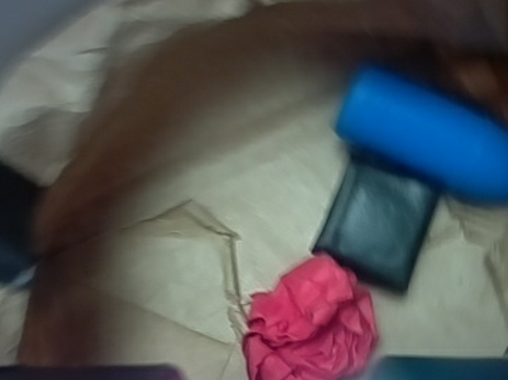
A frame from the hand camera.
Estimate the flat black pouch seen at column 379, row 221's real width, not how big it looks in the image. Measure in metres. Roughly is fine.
0.04

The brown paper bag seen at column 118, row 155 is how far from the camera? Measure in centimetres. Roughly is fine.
21

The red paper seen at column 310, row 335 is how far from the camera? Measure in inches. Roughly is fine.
7

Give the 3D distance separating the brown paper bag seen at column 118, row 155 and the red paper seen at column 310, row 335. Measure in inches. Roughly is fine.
5

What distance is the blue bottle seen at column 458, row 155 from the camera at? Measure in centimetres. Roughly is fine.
18

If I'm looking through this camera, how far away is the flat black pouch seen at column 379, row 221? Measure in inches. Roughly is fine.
7

